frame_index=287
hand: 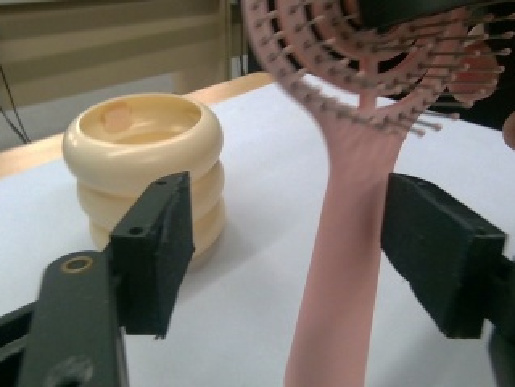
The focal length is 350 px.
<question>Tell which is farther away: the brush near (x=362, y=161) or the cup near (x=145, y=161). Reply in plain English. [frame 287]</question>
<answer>Comparing how far the brush near (x=362, y=161) and the cup near (x=145, y=161) are from the camera, the farther is the cup.</answer>
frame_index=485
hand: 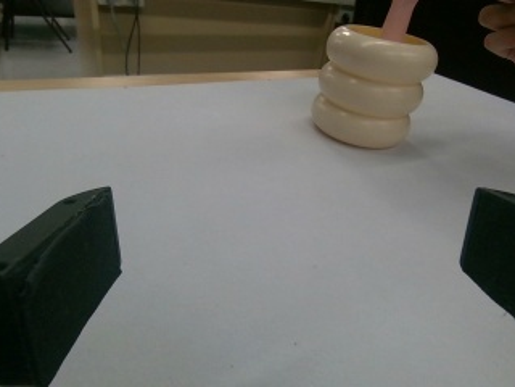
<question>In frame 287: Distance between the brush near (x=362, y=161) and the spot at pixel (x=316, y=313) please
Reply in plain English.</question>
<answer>The distance of the brush near (x=362, y=161) from the spot at pixel (x=316, y=313) is about 5.7 cm.</answer>
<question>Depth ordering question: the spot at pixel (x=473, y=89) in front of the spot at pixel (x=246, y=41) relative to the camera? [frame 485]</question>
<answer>yep</answer>
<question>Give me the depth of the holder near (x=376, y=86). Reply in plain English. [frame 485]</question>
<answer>Relative to the camera, the holder near (x=376, y=86) sits at a depth of 31.5 cm.</answer>
